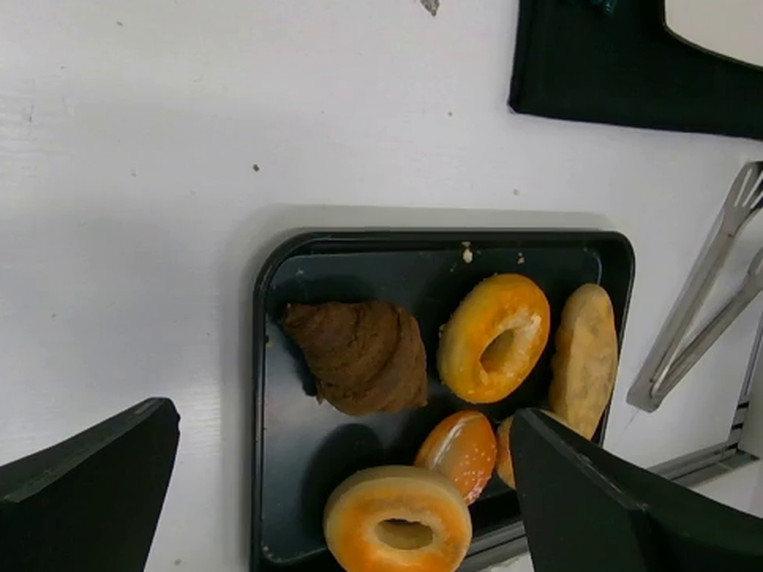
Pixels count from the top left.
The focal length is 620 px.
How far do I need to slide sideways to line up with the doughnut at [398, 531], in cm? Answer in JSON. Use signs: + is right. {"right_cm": 2.8}
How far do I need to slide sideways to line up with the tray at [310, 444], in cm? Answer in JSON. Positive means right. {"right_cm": -3.0}
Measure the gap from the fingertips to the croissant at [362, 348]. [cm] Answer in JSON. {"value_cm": 21.3}
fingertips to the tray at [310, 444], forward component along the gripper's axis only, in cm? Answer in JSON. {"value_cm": 12.4}
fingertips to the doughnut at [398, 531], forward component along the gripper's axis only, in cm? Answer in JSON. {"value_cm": 8.4}
